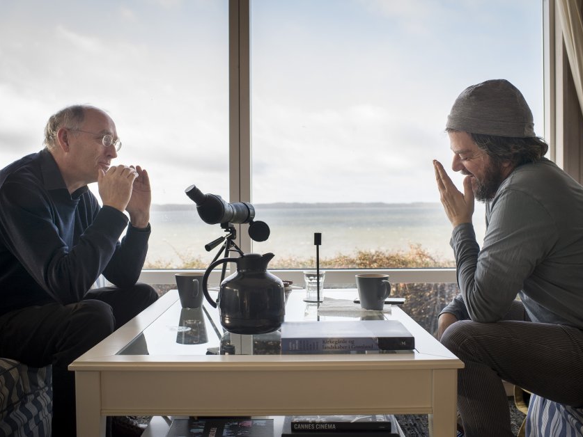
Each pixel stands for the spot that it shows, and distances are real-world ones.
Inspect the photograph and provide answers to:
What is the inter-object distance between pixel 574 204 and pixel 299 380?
0.87 m

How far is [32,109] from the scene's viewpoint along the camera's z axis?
2.72 m

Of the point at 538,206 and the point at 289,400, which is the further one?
the point at 538,206

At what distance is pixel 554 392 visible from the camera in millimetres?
1265

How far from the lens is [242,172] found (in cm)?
259

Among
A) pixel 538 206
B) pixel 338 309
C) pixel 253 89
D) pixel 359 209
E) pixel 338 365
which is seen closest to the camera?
pixel 338 365

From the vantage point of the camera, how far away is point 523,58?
2750mm

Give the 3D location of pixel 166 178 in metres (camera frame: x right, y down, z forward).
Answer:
(-0.71, -0.23, 2.92)

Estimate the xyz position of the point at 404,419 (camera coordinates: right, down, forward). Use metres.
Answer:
(0.46, 0.82, 2.09)

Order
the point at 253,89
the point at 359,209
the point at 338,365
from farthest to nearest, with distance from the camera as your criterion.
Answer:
the point at 359,209 > the point at 253,89 > the point at 338,365

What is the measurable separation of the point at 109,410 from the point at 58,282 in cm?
61

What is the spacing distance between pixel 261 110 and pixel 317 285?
1.32 meters

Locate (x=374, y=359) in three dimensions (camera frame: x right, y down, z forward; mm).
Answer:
(165, 282, 1026)

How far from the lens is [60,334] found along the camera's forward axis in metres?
1.44

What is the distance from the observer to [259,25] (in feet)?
9.03

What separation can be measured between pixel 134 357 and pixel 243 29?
1.97 m

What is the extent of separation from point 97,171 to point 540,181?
4.75ft

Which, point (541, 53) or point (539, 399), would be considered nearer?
point (539, 399)

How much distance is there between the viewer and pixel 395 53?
2852 millimetres

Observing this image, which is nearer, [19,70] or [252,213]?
[252,213]

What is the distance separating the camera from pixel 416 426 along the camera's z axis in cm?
200

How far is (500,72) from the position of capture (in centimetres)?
280

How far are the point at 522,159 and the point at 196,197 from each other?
960 millimetres
